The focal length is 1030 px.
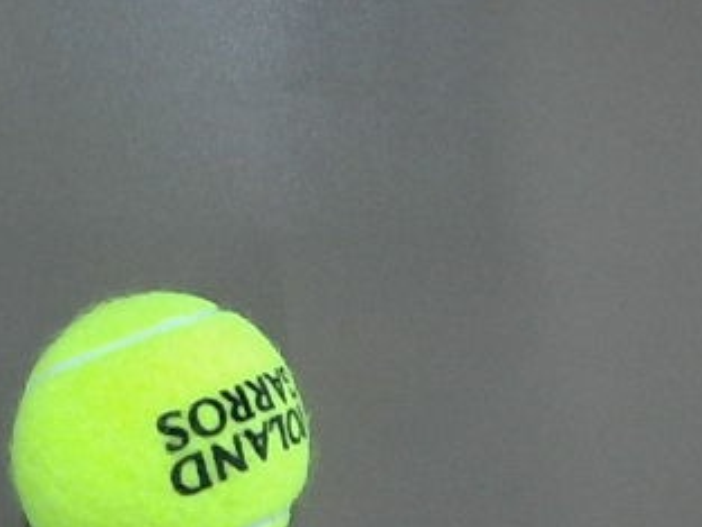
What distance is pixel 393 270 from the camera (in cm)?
29.2

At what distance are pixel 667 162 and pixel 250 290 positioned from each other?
4.93 inches

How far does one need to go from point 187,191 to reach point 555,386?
0.12 metres

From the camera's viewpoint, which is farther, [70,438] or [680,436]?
[680,436]

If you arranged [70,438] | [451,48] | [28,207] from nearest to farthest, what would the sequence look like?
1. [70,438]
2. [28,207]
3. [451,48]

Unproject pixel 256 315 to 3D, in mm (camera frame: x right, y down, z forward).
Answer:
(-26, 14, 285)

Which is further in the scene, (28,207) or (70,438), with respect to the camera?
(28,207)

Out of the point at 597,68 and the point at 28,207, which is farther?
the point at 597,68

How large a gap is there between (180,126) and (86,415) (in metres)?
0.10

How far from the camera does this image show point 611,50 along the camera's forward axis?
1.007 ft

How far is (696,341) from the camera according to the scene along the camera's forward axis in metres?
0.30

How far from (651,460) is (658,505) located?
0.038ft

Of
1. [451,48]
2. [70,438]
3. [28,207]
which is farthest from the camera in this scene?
[451,48]

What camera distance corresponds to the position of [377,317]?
0.29m

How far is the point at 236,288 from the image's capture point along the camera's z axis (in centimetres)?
28.5

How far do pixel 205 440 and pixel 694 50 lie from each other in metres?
0.19

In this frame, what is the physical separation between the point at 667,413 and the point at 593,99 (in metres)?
0.09

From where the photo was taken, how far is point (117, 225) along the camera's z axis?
0.928ft

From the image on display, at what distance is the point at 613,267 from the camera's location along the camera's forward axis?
0.30 meters

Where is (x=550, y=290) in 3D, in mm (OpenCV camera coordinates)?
(55, 7, 297)

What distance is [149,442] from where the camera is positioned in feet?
0.71

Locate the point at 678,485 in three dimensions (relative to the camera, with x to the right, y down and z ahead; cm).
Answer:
(8.8, 5.9, 29.6)

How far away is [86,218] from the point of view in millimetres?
282
